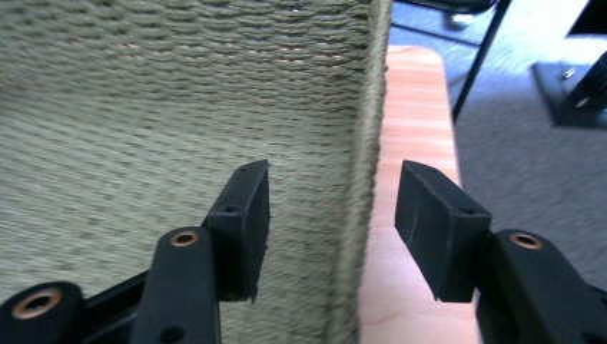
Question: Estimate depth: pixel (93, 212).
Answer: 0.228 m

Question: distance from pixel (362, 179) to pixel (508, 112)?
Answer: 1.200 m

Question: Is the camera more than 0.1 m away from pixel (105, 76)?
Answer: yes

